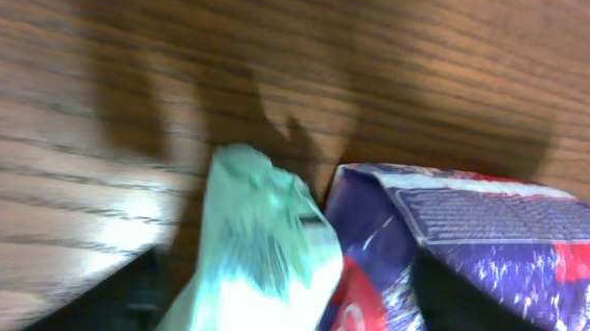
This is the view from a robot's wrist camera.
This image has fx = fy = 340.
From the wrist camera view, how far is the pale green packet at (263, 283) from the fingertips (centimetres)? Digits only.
0.8
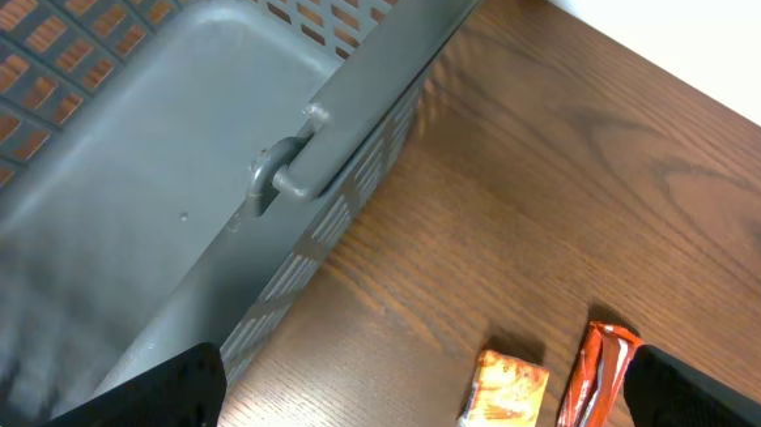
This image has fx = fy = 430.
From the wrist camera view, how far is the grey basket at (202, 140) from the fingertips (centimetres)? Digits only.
35.8
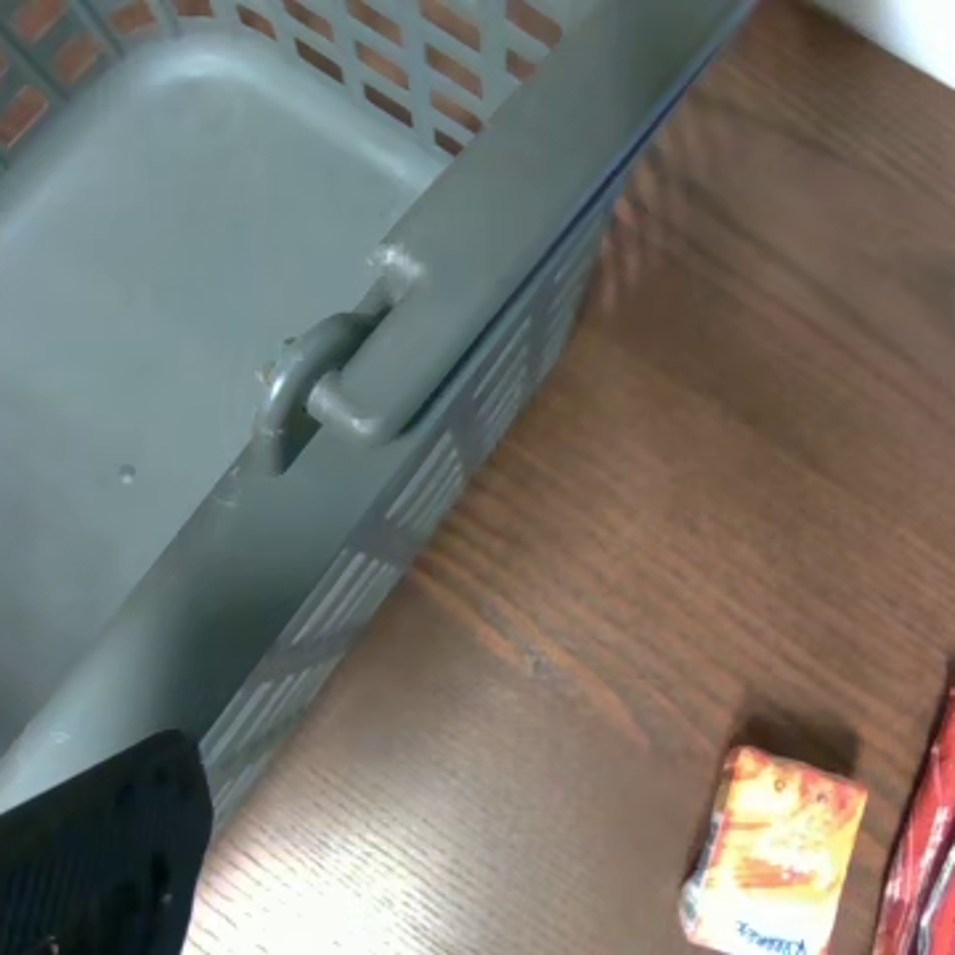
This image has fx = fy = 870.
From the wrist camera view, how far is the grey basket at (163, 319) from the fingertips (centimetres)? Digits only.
31.0
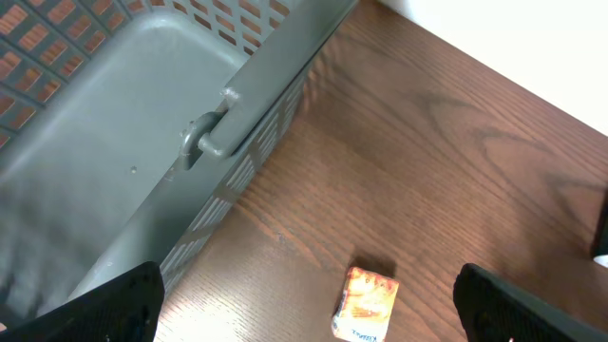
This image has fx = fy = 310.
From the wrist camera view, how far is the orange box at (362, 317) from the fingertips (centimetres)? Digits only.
26.3
